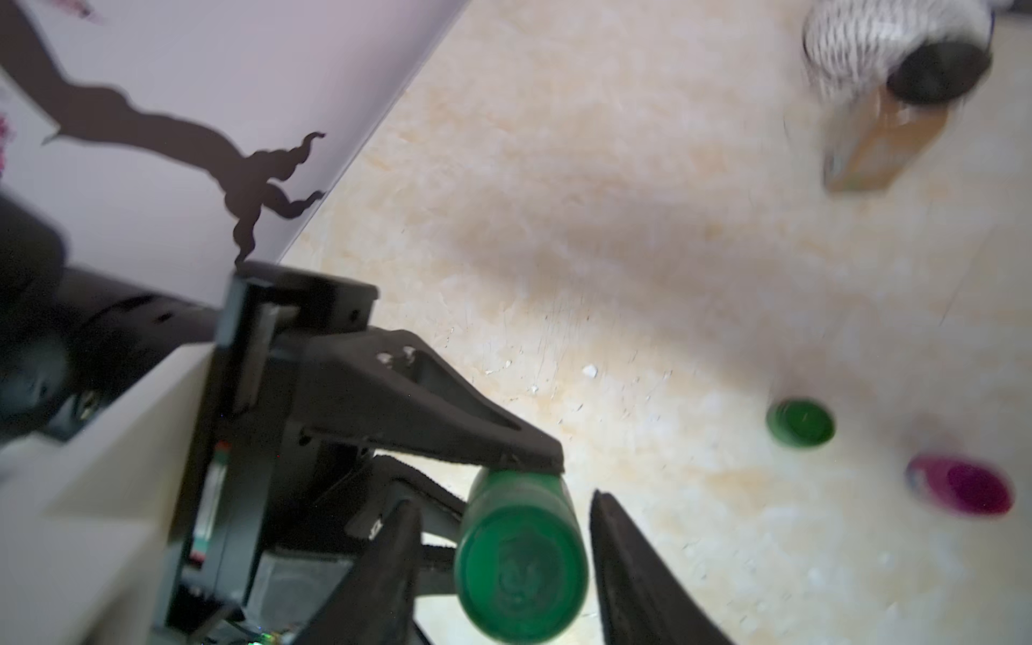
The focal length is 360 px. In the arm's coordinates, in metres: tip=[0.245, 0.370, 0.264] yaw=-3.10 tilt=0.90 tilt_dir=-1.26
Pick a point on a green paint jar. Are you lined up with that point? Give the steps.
Green paint jar: at (514, 488)
Going straight down, the gripper lands at: (505, 516)
Error right in the picture ~ 0.003 m
Error up in the picture ~ 0.007 m
Picture right, in the arm's axes = (cos(yaw), sin(yaw)) = (cos(-3.10), sin(-3.10)) = (-0.999, -0.042)
Picture up, in the arm's axes = (-sin(yaw), cos(yaw)) = (0.042, -0.999)
Move = error right * picture right + error up * picture up = 0.003 * (-0.999, -0.042) + 0.007 * (0.042, -0.999) = (-0.003, -0.007) m
Goal = tip + move = (0.245, 0.370) + (-0.003, -0.007) = (0.242, 0.363) m
Length of the move = sqrt((-0.003)**2 + (-0.007)**2) = 0.008 m
Lined up (within 0.02 m)? 0.008 < 0.02, so yes
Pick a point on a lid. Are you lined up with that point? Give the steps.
Lid: at (519, 575)
Going straight down, the gripper lands at: (505, 516)
Error right in the picture ~ 0.006 m
Error up in the picture ~ -0.011 m
Picture right, in the arm's axes = (cos(yaw), sin(yaw)) = (cos(-3.10), sin(-3.10)) = (-0.999, -0.042)
Picture up, in the arm's axes = (-sin(yaw), cos(yaw)) = (0.042, -0.999)
Move = error right * picture right + error up * picture up = 0.006 * (-0.999, -0.042) + (-0.011) * (0.042, -0.999) = (-0.006, 0.011) m
Goal = tip + move = (0.245, 0.370) + (-0.006, 0.011) = (0.239, 0.381) m
Length of the move = sqrt((-0.006)**2 + 0.011**2) = 0.013 m
Lined up (within 0.02 m)? 0.013 < 0.02, so yes
